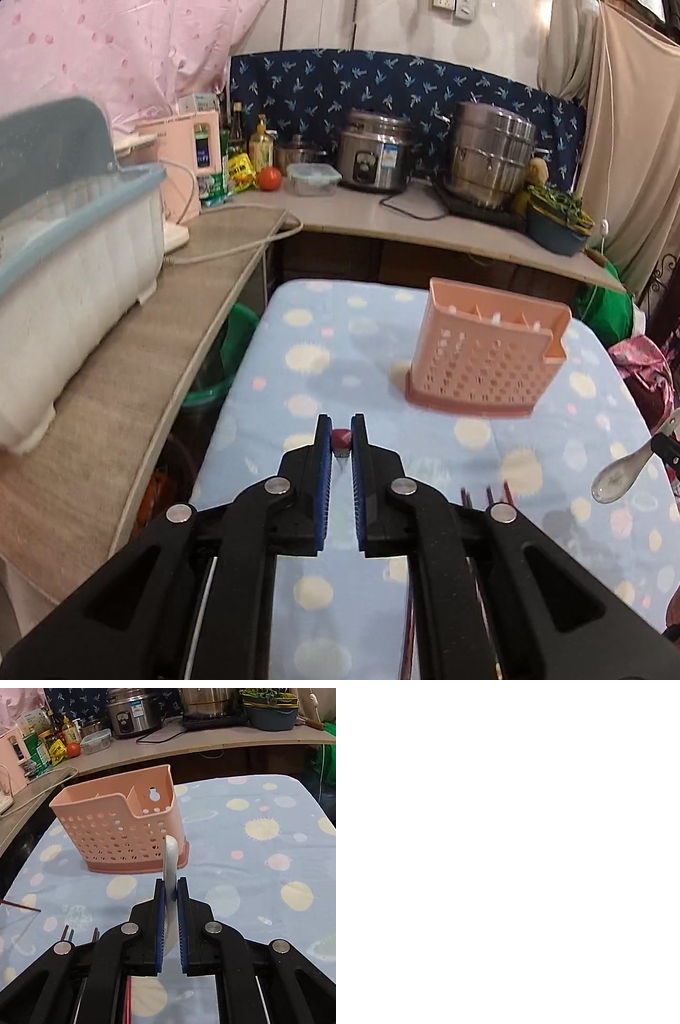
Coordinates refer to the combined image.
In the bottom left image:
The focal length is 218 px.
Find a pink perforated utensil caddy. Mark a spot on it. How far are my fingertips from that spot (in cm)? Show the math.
Where the fingertips would meet: pixel (173, 892), depth ≈ 12.9 cm
Pink perforated utensil caddy: pixel (117, 828), depth ≈ 29.8 cm
Forward = object depth − fingertip depth = 29.8 − 12.9 = 16.9 cm
Right of the fingertips ≈ -7.6 cm
Down from the fingertips ≈ -4.2 cm
Distance = √(forward² + right² + down²) = √(16.9² + (-7.6)² + (-4.2)²) = 19.0 cm
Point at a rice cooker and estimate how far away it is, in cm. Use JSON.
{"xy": [131, 711], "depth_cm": 86.6}
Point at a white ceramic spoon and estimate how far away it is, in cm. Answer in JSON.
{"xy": [171, 859], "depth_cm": 11.7}
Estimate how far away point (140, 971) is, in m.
0.061
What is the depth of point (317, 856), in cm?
28.5
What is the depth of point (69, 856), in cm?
42.6
